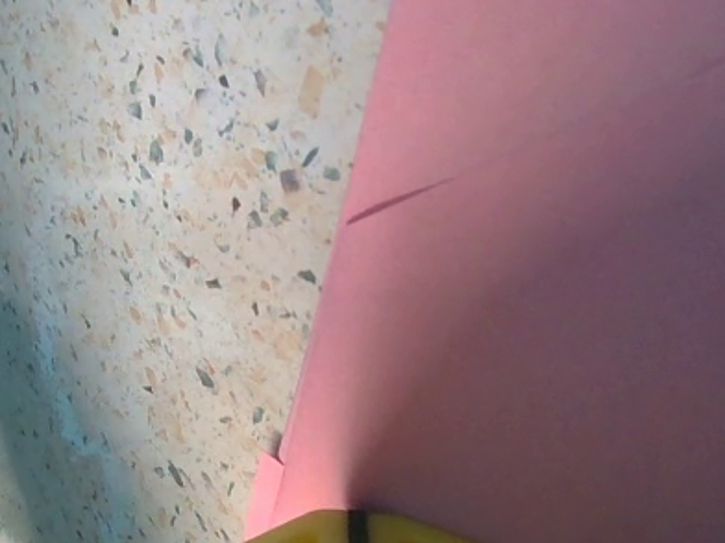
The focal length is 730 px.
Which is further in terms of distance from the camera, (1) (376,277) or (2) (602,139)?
(1) (376,277)

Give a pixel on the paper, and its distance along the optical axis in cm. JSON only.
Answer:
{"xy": [648, 255], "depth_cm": 5.8}

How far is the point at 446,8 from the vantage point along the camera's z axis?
64 mm

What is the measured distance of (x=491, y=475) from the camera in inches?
2.94

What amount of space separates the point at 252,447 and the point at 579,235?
6.6 centimetres

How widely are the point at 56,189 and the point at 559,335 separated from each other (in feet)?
0.333

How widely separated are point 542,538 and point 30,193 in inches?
4.52

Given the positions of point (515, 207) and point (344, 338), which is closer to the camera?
point (515, 207)

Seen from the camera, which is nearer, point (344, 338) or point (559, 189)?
point (559, 189)

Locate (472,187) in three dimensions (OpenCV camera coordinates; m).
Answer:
(0.010, -0.008, 0.067)

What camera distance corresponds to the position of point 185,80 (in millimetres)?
96

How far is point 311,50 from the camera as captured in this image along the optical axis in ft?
0.257

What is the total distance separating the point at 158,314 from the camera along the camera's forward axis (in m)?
0.117

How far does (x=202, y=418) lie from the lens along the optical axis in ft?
0.381

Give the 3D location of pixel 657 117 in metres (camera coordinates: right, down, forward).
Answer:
(0.022, -0.011, 0.054)

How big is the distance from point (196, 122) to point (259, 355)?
0.033 meters

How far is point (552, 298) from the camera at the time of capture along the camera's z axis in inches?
2.53

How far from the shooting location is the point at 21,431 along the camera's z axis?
18.4 cm
